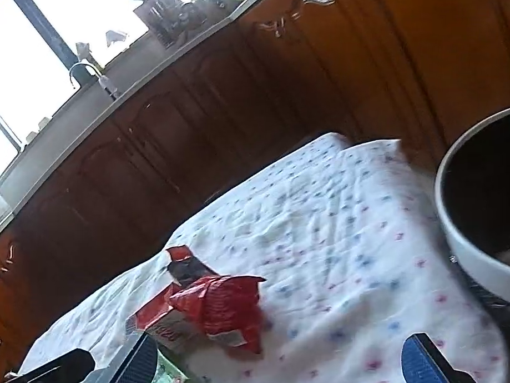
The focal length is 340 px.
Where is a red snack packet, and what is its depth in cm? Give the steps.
Location: (221, 304)
Endpoints: (179, 311), (260, 315)
Size in pixels = sqrt((260 - 179)^2 + (315 - 311)^2) = 81 px
True size ≈ 6.9 cm
Depth = focal length * true size / size in pixels = 340 * 6.9 / 81 = 29.0 cm
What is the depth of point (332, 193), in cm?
36.1
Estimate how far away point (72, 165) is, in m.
1.383
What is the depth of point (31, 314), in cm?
110.8
